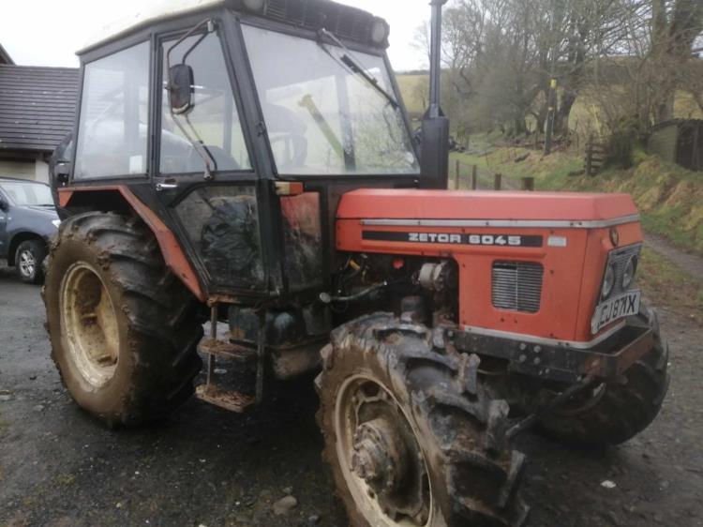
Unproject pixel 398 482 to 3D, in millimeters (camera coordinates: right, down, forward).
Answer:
(196, 907, 2555)

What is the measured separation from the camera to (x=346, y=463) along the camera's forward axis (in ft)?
9.31

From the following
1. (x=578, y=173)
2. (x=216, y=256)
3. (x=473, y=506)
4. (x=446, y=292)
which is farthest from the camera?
(x=578, y=173)

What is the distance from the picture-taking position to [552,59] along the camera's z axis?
23.9 meters

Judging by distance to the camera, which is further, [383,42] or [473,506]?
[383,42]

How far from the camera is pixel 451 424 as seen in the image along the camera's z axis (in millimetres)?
2252

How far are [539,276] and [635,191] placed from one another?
13.5 m

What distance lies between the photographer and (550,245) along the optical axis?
2.50 metres

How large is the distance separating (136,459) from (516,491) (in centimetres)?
221

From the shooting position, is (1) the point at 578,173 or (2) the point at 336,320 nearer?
(2) the point at 336,320

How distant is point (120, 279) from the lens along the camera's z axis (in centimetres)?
339

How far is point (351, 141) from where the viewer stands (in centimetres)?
352

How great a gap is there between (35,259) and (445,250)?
8436 millimetres

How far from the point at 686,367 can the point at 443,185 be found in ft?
9.89

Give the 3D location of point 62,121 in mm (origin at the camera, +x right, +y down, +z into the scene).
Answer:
(-8285, -4069, 17656)

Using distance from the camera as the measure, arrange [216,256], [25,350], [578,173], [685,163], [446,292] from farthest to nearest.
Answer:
[578,173] > [685,163] > [25,350] > [216,256] > [446,292]

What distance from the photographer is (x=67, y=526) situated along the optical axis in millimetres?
2840

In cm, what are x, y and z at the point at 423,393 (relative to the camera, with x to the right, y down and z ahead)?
(27, 49, 231)

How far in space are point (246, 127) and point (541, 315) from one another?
167cm

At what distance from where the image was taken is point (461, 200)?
110 inches

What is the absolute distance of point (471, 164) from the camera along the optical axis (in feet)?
92.3

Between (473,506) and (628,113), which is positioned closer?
(473,506)

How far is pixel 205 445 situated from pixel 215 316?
0.80m
